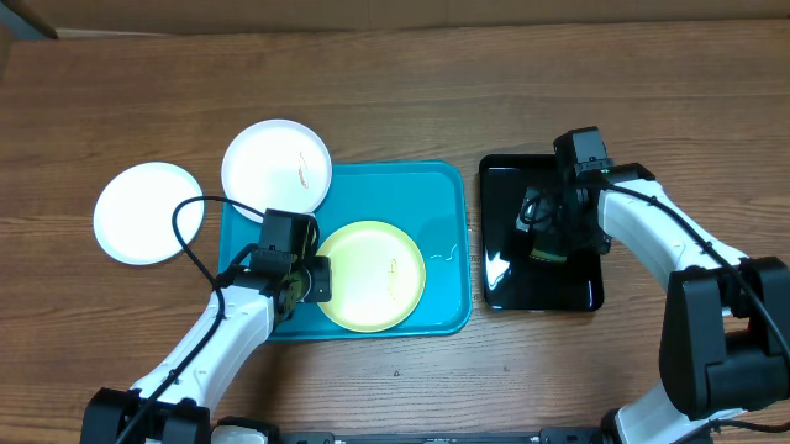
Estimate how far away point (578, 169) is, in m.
0.713
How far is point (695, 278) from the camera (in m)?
0.460
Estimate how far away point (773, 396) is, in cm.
46.3
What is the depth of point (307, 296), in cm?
80.3
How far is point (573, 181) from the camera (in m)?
0.751
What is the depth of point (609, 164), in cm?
71.4
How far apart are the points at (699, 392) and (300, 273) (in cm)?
48.2
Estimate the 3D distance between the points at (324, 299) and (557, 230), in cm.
35.2
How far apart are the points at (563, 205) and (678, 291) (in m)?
0.325
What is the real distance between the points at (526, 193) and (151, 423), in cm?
60.0
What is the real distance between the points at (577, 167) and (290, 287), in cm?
38.5
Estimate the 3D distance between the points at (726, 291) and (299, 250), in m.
0.467
